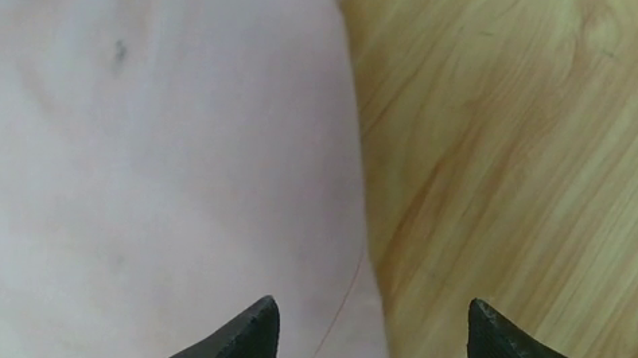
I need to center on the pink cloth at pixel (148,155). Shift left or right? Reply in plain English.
Aligning the TCP with the pink cloth requires a shift to the left.

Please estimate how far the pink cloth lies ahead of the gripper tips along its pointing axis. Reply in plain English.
To be level with the pink cloth, the gripper must still advance 57 millimetres.

